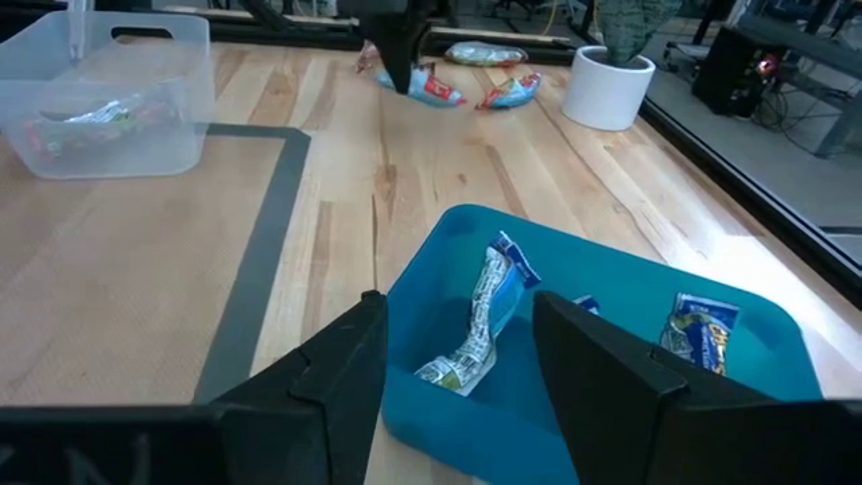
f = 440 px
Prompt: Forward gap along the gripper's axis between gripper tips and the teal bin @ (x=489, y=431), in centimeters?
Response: 4.1

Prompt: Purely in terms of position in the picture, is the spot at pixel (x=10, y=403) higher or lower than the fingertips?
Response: lower

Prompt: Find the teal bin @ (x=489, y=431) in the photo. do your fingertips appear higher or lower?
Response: higher

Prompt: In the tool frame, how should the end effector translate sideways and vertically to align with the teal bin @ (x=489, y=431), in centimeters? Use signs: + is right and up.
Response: [1.4, -7.7]

